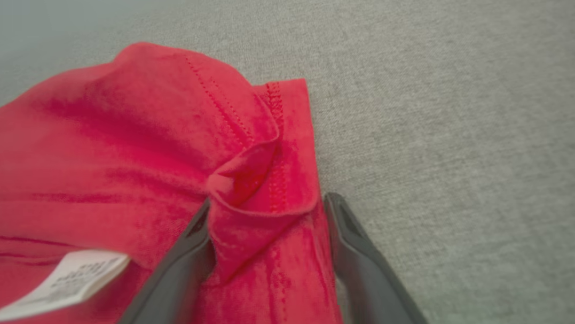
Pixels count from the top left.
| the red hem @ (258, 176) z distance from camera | 9.9 centimeters |
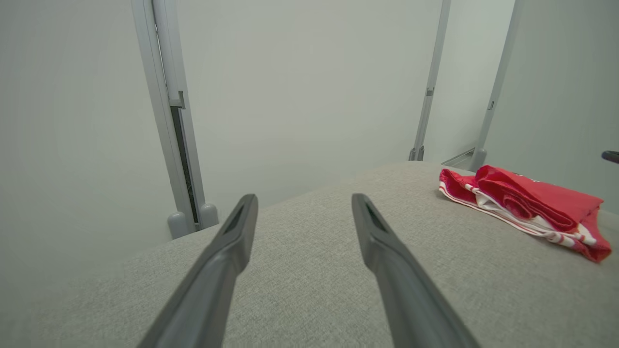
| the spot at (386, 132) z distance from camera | 96.7 centimeters |
